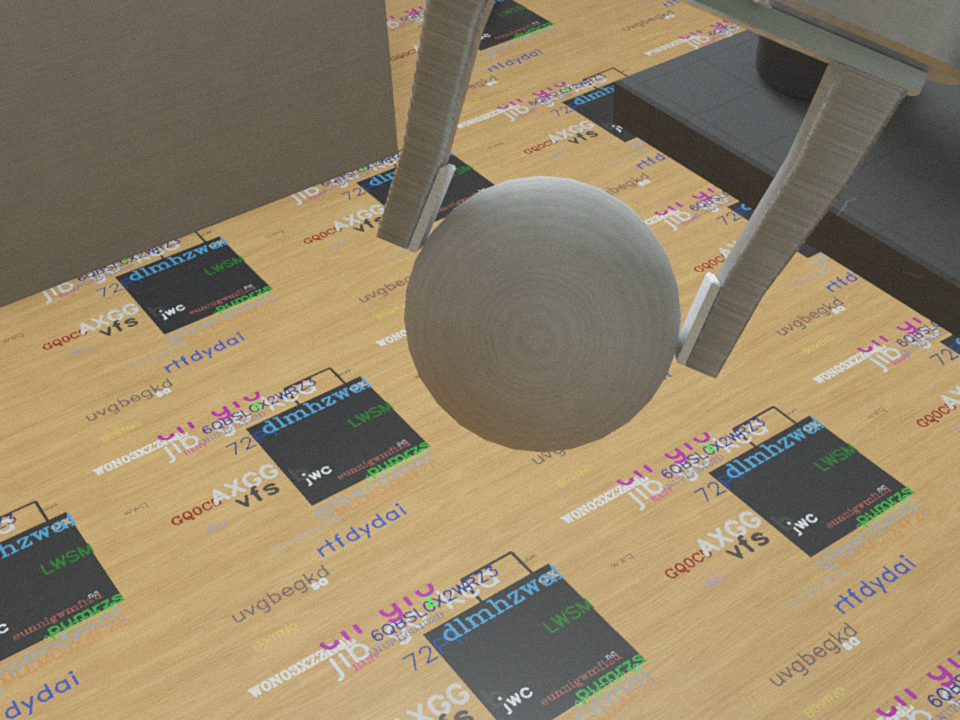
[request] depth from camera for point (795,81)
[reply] About 0.8 metres
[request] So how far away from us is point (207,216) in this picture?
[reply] About 2.0 metres
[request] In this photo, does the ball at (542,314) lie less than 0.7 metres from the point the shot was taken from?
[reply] Yes
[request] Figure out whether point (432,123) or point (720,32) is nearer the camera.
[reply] Point (432,123)
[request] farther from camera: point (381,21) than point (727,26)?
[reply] No
